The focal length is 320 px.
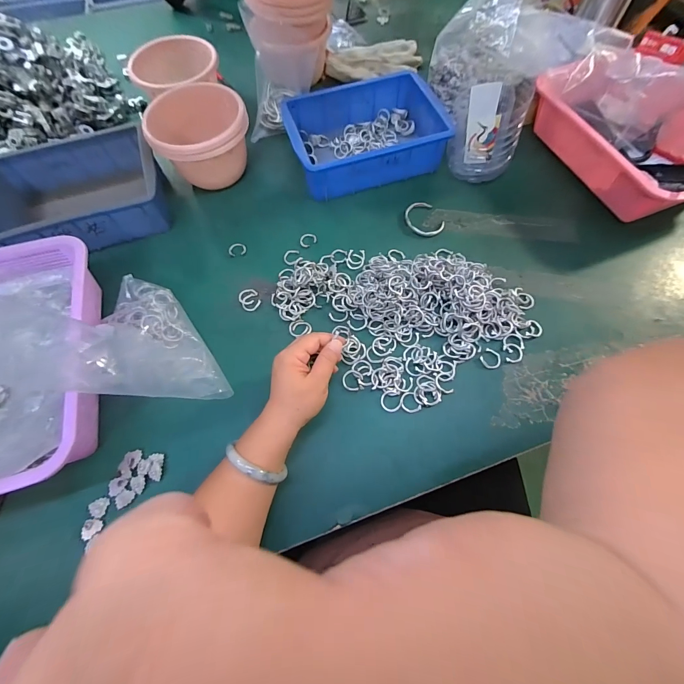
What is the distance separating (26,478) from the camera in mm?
295

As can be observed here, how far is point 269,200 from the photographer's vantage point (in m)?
0.539

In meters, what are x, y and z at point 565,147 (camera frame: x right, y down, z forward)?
(0.364, -0.317, 0.523)

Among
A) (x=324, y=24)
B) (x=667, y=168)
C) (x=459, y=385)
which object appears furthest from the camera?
(x=324, y=24)

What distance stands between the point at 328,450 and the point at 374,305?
19.4 cm

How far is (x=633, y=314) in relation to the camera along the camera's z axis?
1.459 feet

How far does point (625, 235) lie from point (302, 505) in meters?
0.592

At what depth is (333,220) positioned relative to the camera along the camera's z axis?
1.691ft

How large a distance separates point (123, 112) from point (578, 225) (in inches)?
32.94

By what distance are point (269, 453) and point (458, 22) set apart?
0.656 m

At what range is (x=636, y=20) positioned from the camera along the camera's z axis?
904 millimetres

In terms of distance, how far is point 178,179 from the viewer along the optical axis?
0.559 meters

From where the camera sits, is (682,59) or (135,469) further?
(682,59)

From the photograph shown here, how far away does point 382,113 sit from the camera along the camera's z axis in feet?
1.901

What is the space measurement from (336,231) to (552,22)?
0.515m

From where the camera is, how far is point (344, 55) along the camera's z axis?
2.201 ft

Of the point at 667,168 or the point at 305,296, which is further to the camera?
the point at 667,168

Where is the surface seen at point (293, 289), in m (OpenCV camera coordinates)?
(-0.069, -0.074, 0.452)

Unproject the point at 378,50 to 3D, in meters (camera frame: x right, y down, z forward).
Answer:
(0.077, -0.611, 0.673)

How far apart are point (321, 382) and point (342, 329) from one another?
0.389ft

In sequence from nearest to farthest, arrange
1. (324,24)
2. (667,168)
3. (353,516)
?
(353,516) → (667,168) → (324,24)

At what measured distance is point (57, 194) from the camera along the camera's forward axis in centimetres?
52.6
